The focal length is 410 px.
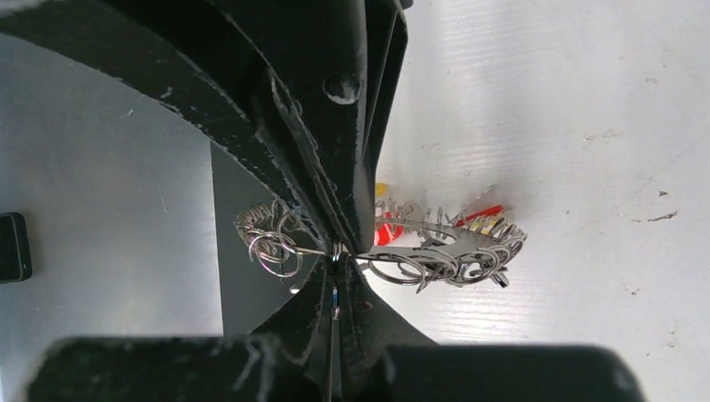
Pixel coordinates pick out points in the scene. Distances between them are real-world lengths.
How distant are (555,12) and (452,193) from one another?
0.149 m

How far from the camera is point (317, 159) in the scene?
0.107m

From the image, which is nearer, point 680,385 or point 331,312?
point 331,312

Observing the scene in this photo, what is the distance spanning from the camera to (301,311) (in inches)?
3.58

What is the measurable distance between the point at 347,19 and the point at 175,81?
3.6 cm

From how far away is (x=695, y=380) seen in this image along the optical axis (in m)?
0.286

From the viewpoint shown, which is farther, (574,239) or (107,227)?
(107,227)

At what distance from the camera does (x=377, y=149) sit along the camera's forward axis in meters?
0.146

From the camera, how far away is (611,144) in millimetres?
297

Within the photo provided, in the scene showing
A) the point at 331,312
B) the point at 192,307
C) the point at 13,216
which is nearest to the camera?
the point at 331,312

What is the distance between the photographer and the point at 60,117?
1.443 ft

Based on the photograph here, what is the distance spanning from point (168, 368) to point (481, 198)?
12.30 inches

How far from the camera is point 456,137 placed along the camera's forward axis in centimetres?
32.6

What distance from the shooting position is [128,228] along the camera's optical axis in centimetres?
41.9

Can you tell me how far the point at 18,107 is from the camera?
45.7 centimetres

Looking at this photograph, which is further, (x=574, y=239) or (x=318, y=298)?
(x=574, y=239)

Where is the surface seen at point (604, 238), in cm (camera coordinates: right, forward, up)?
(18.0, 29.9, -2.7)

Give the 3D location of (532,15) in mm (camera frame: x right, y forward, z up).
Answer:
(130, 309, 135)

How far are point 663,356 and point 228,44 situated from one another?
1.149 ft

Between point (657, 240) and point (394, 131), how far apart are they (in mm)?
203

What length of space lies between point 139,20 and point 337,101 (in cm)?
4.0

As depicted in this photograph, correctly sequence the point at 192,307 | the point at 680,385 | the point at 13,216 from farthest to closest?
the point at 13,216 > the point at 192,307 > the point at 680,385

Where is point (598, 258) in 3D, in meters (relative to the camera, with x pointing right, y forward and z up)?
(0.176, 0.301, -0.042)
